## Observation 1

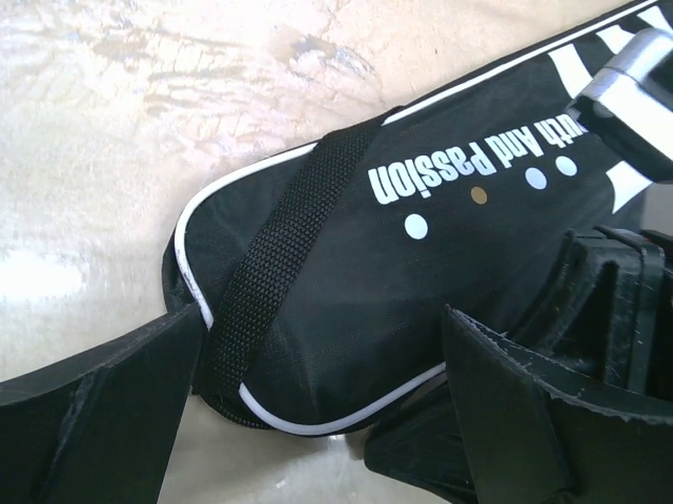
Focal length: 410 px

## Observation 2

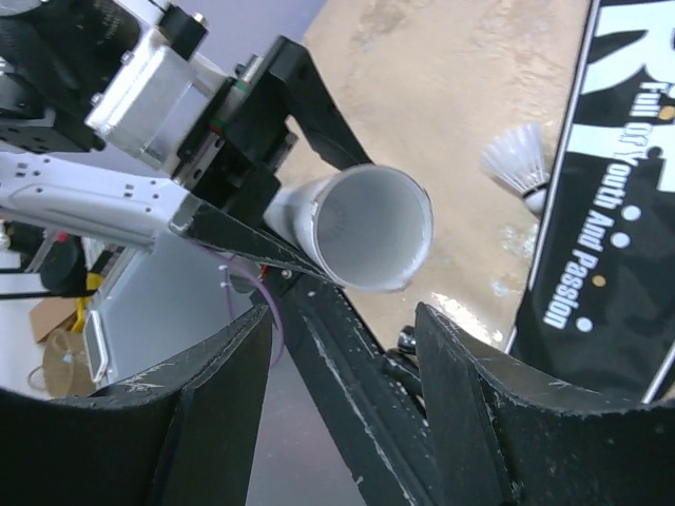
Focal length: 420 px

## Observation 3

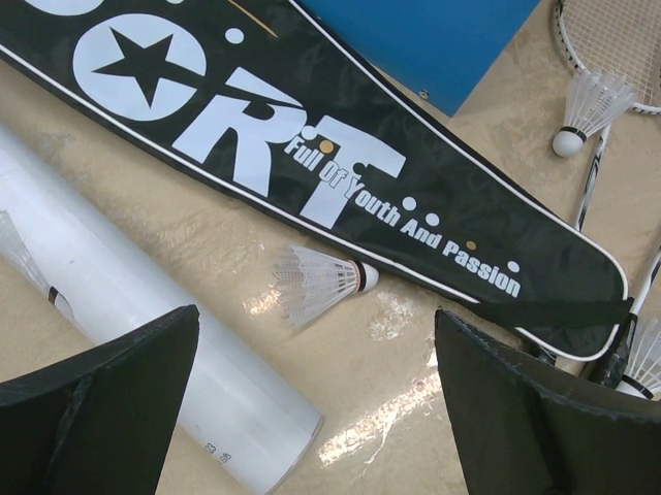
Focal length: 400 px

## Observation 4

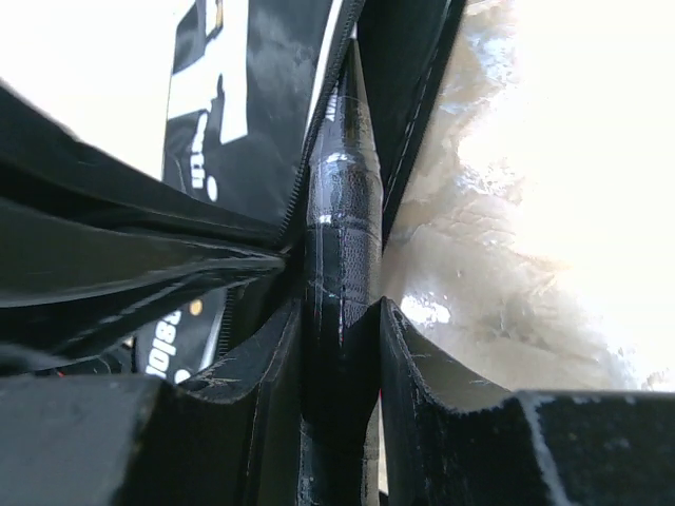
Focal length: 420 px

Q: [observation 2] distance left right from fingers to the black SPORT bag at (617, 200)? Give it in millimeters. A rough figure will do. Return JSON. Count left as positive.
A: {"left_mm": -230}
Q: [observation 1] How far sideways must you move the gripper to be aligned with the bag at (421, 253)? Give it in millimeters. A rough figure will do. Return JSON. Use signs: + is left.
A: {"left_mm": -40}
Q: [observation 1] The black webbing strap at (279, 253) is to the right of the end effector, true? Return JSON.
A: {"result": false}
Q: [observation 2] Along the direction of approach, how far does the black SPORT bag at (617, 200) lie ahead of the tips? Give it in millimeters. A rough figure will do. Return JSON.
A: {"result_mm": 178}
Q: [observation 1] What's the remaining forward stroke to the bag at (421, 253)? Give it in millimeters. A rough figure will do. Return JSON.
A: {"result_mm": 30}
